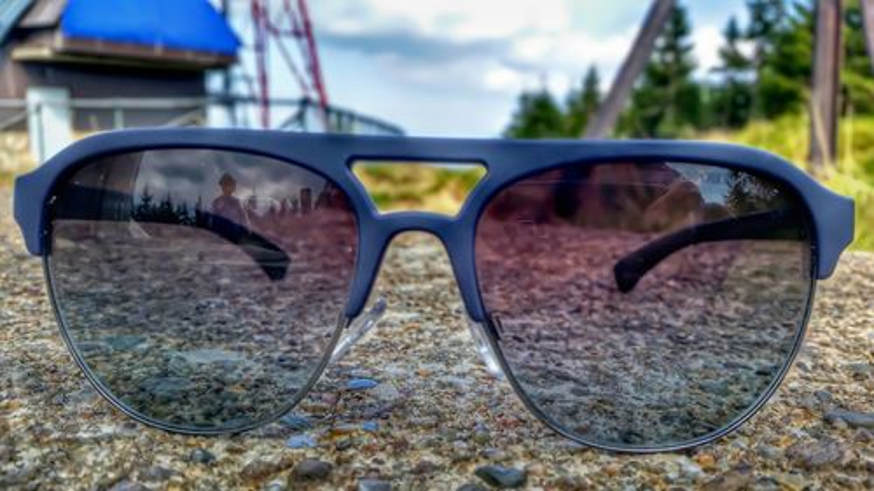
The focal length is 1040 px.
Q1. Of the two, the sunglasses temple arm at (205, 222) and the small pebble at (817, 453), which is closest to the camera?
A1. the small pebble

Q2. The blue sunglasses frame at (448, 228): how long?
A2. about 14.2 cm

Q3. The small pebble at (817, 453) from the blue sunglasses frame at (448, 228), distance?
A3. about 6.9 cm

